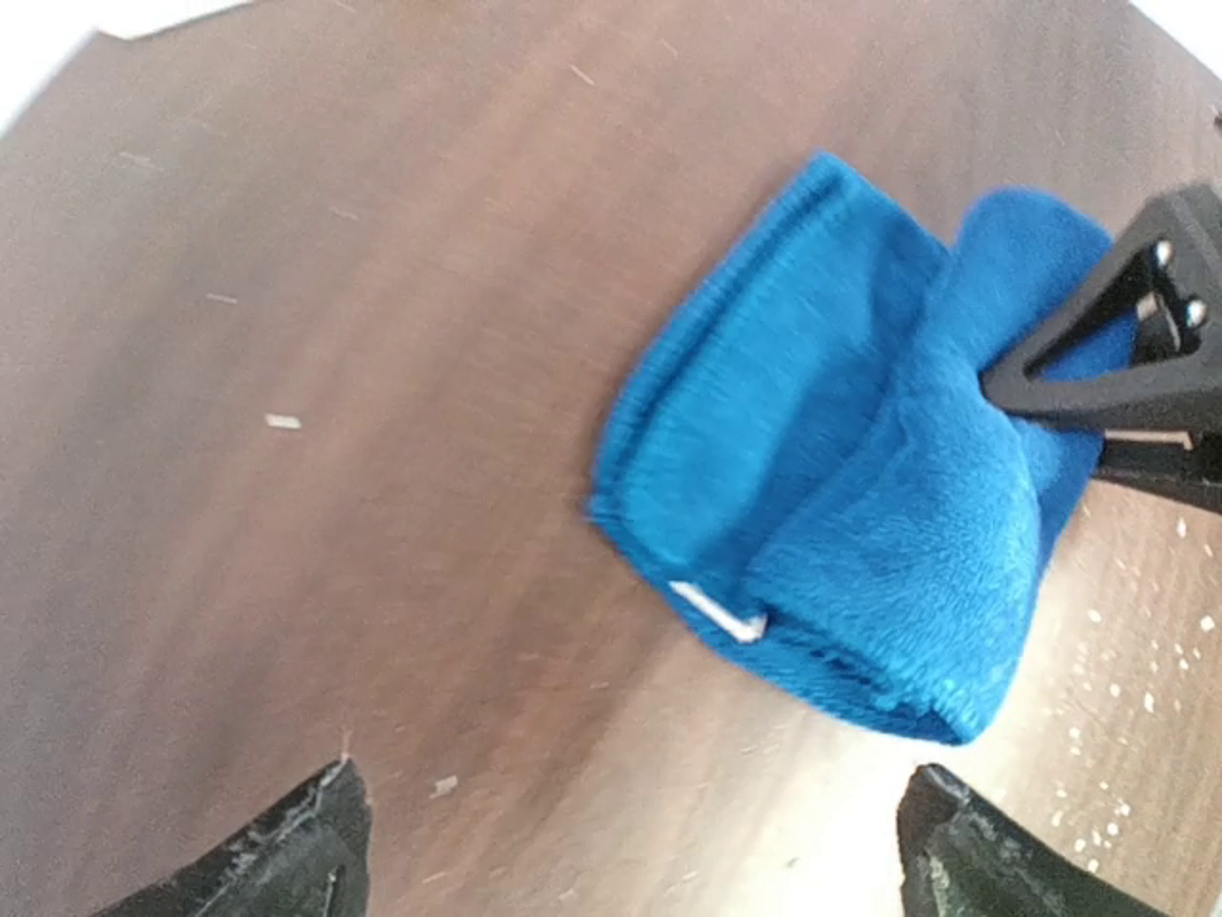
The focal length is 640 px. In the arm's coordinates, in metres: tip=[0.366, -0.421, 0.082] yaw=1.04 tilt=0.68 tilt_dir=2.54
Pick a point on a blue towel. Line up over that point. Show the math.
Blue towel: pixel (919, 524)
Going straight down, the gripper lands at: (618, 743)
Error right in the picture ≈ 0.061 m
Error up in the picture ≈ 0.050 m
Picture right, in the arm's axes = (cos(yaw), sin(yaw)) = (cos(1.04), sin(1.04)) = (0.506, 0.862)
Picture up, in the arm's axes = (-sin(yaw), cos(yaw)) = (-0.862, 0.506)
Move = error right × picture right + error up × picture up = 0.061 × (0.506, 0.862) + 0.050 × (-0.862, 0.506) = (-0.012, 0.078) m
New position = tip + move = (0.366, -0.421) + (-0.012, 0.078) = (0.354, -0.343) m
Length of the move = √((-0.012)² + 0.078²) = 0.079 m
Already lined up (within 0.02 m)? 0.079 ≥ 0.02, so no
